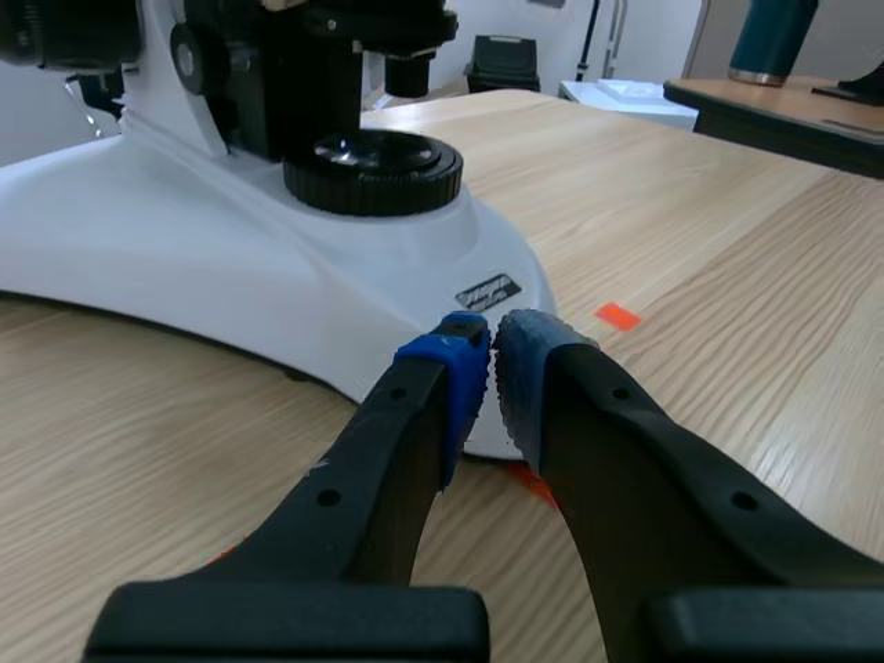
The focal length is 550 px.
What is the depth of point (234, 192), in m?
0.198
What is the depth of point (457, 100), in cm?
65.0
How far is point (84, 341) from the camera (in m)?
0.230
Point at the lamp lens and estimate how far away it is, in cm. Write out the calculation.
Pixel: (370, 163)
Endpoints: (283, 172), (462, 172)
Apparent span = 462 - 283 = 179 px
True span ≈ 6.1 cm
Depth = focal length × true span / apparent span = 550 × 6.1 / 179 = 18.7 cm
